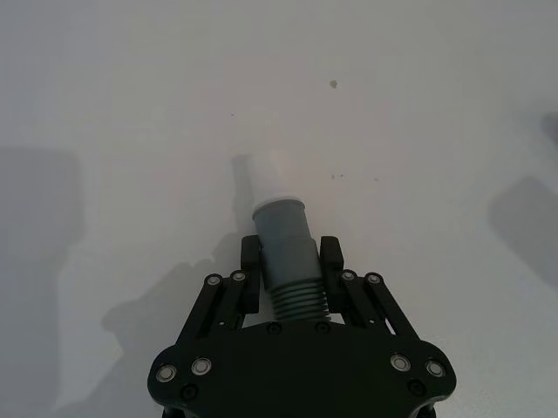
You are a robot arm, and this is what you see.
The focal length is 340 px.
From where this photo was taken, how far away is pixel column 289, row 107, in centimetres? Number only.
21.7
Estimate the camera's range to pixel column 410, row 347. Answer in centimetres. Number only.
11.0
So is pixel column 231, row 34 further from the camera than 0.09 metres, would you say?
Yes
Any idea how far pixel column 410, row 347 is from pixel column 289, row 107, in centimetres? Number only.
15.7
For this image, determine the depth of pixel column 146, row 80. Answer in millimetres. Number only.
200
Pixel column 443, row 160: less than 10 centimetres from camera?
No
